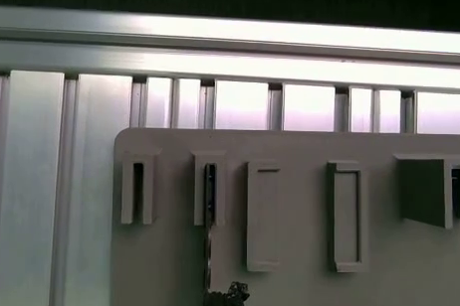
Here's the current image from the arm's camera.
- length (the grey holder block at (x=347, y=194)): 5.8 cm.
- the grey holder block at (x=347, y=194) aperture needed: 2.0 cm.
- the grey holder block at (x=347, y=194) depth from viewpoint: 21.2 cm.
